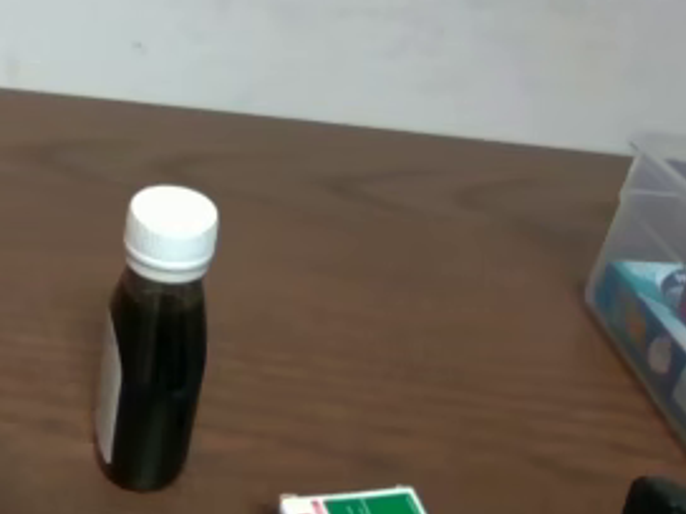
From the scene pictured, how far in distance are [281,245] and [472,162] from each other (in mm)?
216

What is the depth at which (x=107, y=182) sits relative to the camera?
1.612ft

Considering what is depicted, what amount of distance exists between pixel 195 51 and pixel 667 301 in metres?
0.350

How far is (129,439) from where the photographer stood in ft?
0.954

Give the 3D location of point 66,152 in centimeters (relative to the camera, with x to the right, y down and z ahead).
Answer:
(-18.1, -6.8, 51.4)

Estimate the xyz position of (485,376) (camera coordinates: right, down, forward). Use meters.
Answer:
(0.067, 0.058, 0.420)

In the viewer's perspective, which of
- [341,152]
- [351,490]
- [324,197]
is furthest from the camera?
[341,152]

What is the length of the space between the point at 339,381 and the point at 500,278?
0.153 metres

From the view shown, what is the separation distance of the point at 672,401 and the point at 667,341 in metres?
0.029

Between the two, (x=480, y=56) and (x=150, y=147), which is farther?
(x=480, y=56)

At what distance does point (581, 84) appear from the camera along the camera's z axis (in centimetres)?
67.0

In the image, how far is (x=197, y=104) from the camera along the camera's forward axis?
0.611 metres

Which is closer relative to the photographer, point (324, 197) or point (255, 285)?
point (255, 285)

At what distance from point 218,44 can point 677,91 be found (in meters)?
0.365

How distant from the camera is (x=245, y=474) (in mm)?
325

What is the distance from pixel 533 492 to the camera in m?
0.360

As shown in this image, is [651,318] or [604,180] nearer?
[651,318]

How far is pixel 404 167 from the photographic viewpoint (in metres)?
0.602

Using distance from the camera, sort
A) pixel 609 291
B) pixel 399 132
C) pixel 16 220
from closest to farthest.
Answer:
pixel 16 220
pixel 609 291
pixel 399 132

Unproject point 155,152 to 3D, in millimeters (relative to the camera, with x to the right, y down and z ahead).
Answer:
(-127, -71, 541)

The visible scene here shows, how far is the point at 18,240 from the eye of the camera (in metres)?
0.419

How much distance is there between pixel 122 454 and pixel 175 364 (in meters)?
0.048

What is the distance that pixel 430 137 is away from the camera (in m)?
0.663
